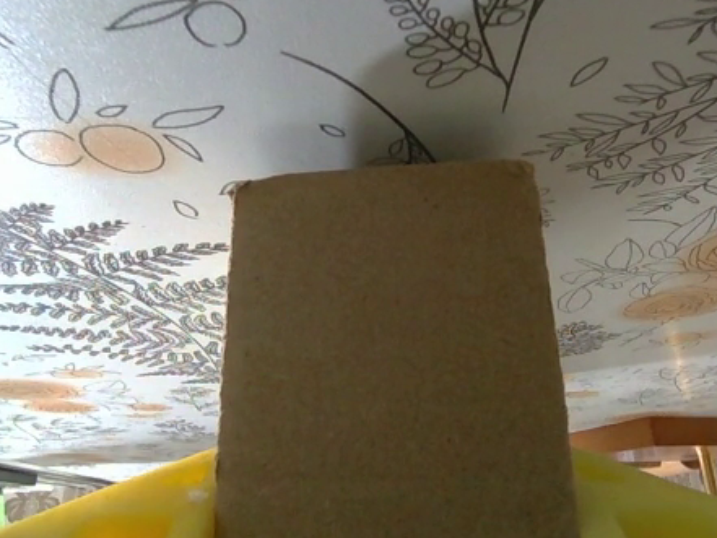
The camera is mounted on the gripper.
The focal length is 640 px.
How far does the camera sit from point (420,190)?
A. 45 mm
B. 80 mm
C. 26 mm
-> B.
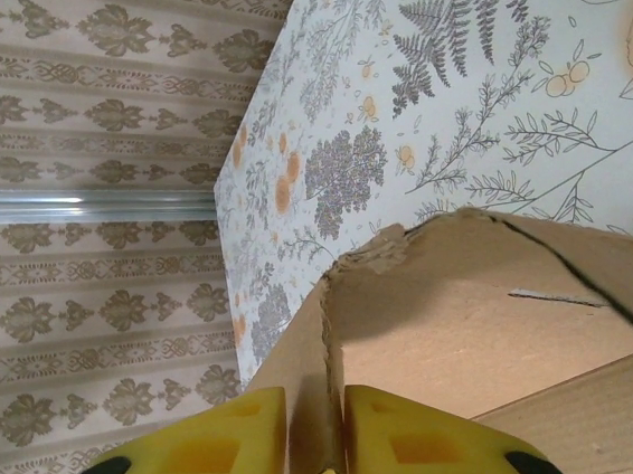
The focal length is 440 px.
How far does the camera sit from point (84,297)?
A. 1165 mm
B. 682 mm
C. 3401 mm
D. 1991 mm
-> B.
